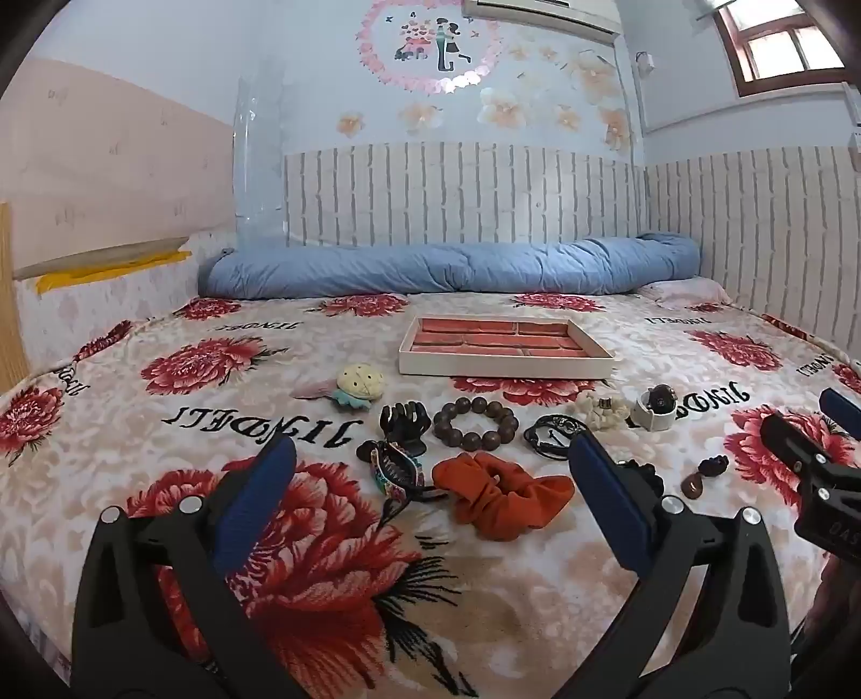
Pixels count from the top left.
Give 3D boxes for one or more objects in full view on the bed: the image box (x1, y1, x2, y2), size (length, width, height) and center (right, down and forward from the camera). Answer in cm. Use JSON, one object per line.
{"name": "orange scrunchie", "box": [433, 452, 575, 541], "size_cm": [8.3, 6.4, 4.4], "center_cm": [5.3, 10.7, 21.8]}

